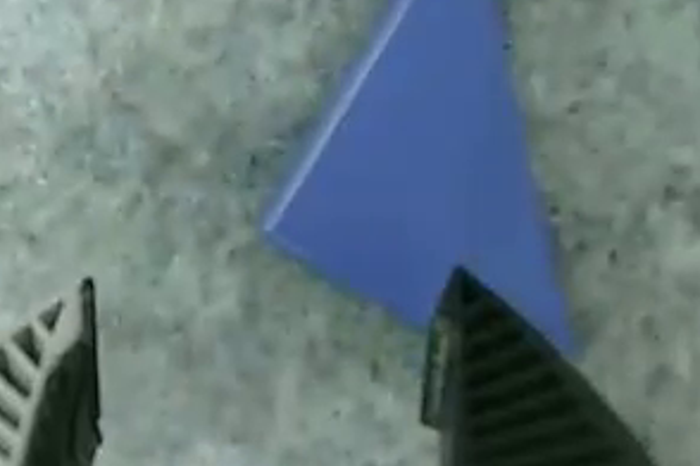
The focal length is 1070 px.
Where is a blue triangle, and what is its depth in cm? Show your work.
Pixel: (410, 186)
Edge pixels: (293, 172), (523, 121)
Span in the image = √((523 - 293)² + (172 - 121)²) = 236 px
Actual span ≈ 2.9 cm
Distance = focal length · actual span / span in the image = 1070 · 2.9 / 236 = 13.1 cm
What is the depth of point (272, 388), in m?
0.14
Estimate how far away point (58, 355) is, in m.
0.11
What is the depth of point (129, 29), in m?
0.14
